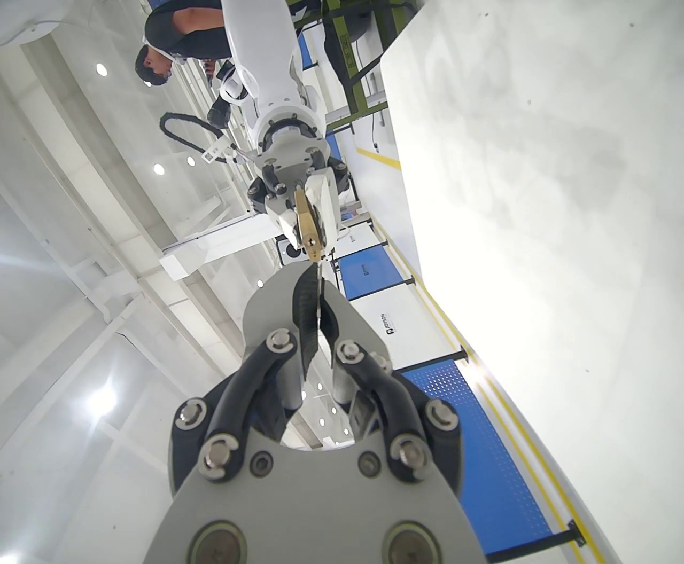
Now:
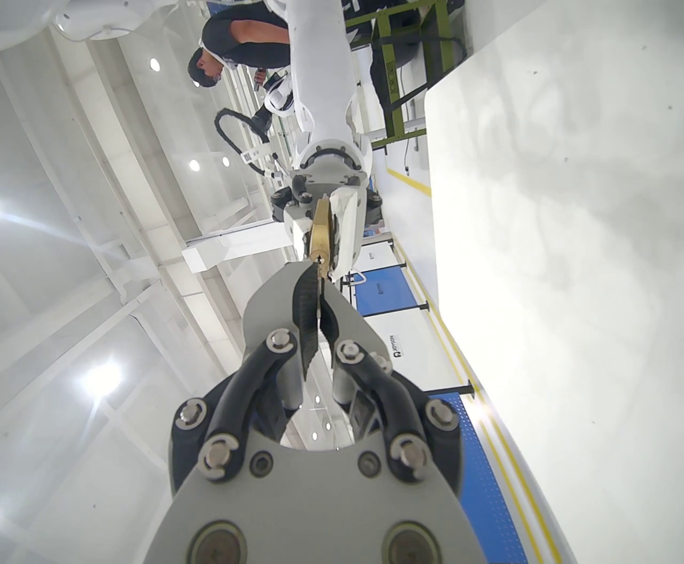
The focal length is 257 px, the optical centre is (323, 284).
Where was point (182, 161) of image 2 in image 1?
[145, 167]
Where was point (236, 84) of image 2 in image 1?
[189, 79]
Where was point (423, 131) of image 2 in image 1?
[385, 104]
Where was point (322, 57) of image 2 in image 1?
[259, 27]
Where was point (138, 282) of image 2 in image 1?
[119, 298]
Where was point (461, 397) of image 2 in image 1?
[456, 363]
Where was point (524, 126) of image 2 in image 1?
[481, 76]
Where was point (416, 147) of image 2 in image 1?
[381, 122]
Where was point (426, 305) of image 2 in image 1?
[412, 280]
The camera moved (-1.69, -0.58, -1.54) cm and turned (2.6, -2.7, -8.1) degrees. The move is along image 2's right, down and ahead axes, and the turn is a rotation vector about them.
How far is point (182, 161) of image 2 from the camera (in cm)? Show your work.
In image 1: (145, 167)
Lens distortion: too large to triangulate
Estimated depth ~ 403.8 cm
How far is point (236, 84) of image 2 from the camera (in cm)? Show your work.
In image 1: (189, 79)
Lens distortion: too large to triangulate
Estimated depth ~ 447.9 cm
